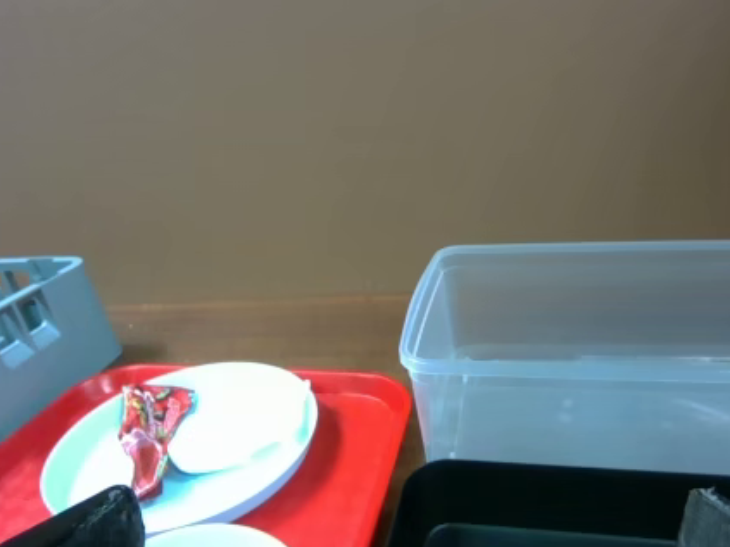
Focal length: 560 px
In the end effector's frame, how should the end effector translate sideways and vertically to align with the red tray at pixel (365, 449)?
1.3 in to the left, 7.2 in down
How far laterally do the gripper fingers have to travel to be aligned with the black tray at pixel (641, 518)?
4.9 in to the right
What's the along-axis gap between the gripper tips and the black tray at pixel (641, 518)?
approx. 6.2 in
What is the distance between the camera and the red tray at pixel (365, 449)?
approx. 15.5 in
